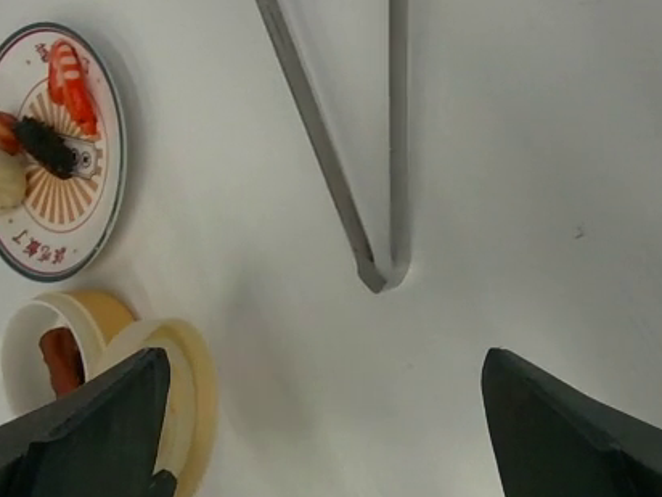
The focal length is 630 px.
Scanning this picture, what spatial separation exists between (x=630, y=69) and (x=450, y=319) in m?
0.150

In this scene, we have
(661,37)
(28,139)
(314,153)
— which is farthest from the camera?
(28,139)

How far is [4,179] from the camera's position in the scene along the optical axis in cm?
50.4

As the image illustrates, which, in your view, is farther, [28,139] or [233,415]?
[28,139]

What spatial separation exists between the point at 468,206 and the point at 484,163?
0.079ft

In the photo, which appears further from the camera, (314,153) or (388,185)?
(314,153)

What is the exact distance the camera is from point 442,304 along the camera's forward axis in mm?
346

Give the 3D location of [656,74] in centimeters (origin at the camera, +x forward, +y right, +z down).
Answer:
(28.8, 14.8, -7.9)

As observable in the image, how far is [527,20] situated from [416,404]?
0.695ft

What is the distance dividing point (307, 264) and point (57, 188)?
24.7 centimetres

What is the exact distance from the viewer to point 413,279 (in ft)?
1.164

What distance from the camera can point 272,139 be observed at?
1.322 ft

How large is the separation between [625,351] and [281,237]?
0.209 m

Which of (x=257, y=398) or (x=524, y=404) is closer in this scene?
(x=524, y=404)

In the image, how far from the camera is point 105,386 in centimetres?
11.6

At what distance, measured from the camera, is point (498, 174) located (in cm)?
32.8

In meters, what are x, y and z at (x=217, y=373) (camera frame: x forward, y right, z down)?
(0.433, -0.079, 0.087)

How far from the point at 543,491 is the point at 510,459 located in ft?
0.067

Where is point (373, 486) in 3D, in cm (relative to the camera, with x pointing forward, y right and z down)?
(37.3, 2.6, 14.4)

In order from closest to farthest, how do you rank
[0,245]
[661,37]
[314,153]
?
[661,37] → [314,153] → [0,245]

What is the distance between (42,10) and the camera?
20.38 inches

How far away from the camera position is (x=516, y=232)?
0.324 meters

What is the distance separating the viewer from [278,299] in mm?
404
